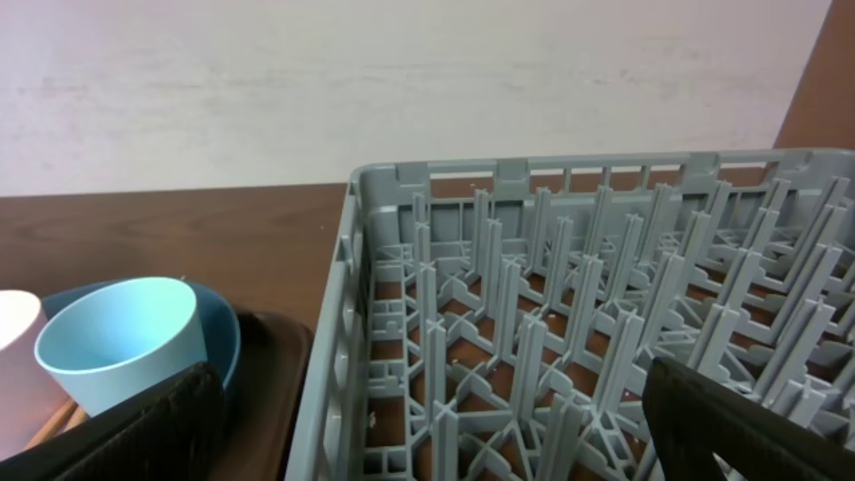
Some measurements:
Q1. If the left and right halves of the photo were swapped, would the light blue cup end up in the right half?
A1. yes

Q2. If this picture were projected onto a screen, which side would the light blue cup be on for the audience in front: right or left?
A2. left

